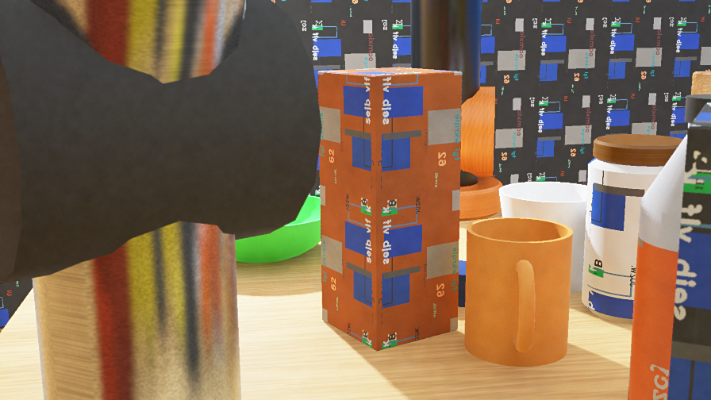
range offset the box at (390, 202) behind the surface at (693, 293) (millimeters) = 331
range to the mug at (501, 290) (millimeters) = 551
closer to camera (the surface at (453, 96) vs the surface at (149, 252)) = surface at (149, 252)
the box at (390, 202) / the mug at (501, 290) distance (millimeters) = 95
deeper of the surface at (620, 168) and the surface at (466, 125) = surface at (466, 125)
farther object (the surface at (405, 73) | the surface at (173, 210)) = surface at (405, 73)
